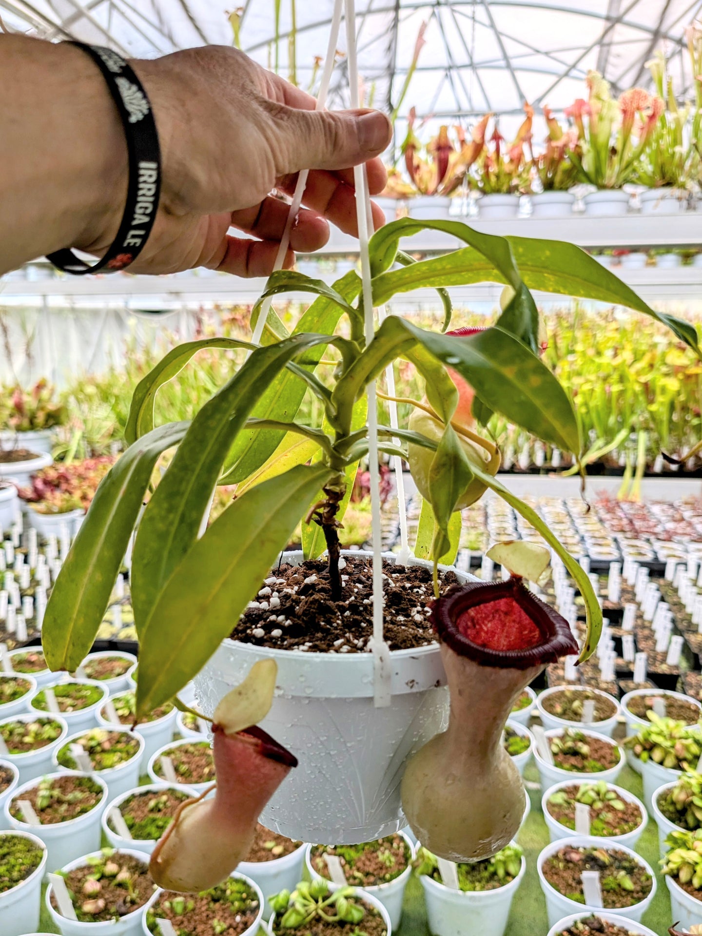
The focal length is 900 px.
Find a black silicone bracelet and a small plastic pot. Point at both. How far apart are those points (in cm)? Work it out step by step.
Black silicone bracelet: pixel (139, 167), depth ≈ 29.1 cm
Small plastic pot: pixel (571, 906), depth ≈ 63.7 cm
Gap across the image ≈ 46.6 cm
Depth gap = 63.7 - 29.1 = 34.6 cm
Total distance = √(gap across the image² + depth gap²) = √(46.6² + 34.6²) = 58.0 cm
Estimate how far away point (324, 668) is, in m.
0.267
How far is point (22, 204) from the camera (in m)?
0.280
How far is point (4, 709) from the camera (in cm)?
88.8
